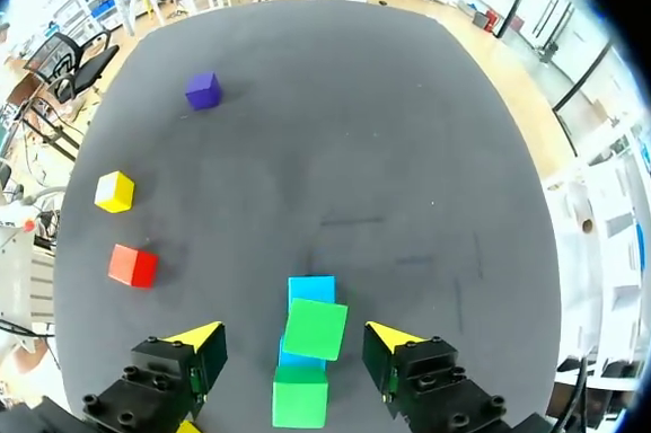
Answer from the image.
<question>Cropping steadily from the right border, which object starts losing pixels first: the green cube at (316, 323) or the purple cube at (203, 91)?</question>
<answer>the green cube</answer>
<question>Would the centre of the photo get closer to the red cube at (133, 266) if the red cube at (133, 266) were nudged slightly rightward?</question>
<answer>yes</answer>
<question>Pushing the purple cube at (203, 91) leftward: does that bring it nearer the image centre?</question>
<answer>no</answer>
